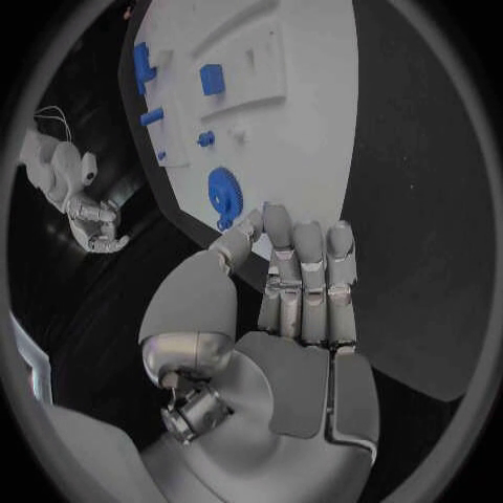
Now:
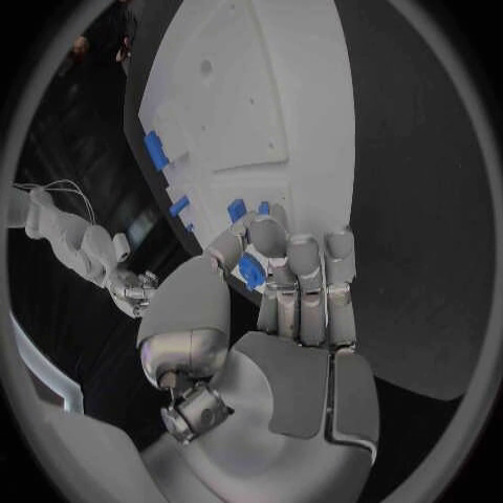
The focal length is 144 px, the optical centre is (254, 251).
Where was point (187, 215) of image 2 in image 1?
[161, 142]
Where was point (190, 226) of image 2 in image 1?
[162, 154]
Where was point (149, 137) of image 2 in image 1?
[137, 49]
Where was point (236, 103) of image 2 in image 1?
out of view
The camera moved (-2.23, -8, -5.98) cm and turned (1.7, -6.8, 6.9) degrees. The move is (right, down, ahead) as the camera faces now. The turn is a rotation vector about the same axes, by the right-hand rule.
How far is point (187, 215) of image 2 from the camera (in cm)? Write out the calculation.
Same point in image 1: (161, 142)
Lens distortion: too large to triangulate
Depth ~ 30.7 cm
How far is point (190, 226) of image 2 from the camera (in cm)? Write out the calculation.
Same point in image 1: (162, 154)
Lens distortion: too large to triangulate
Depth ~ 31.2 cm
